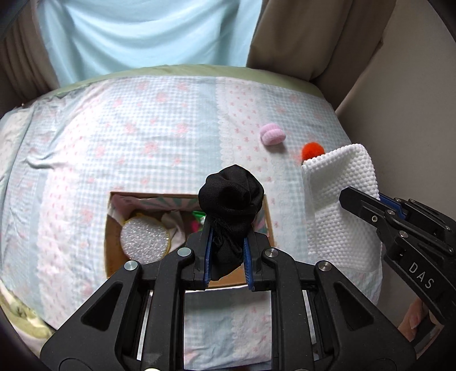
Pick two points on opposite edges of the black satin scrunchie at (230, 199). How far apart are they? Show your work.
Actual span ≈ 6.0 cm
Edges: (226, 167), (242, 262)
Span in pixels = sqrt((242 - 226)^2 + (262 - 167)^2) = 96 px
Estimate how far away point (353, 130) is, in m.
0.728
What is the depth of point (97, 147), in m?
0.428
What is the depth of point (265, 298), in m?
0.330
